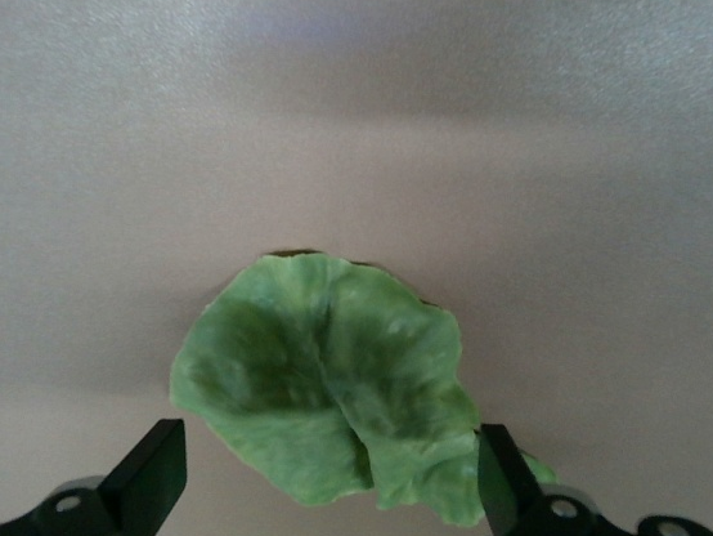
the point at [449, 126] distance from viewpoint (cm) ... 14
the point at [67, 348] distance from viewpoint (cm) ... 18
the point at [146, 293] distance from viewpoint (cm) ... 17
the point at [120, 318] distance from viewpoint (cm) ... 17
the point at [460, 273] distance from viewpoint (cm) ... 16
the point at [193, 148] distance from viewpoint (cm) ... 15
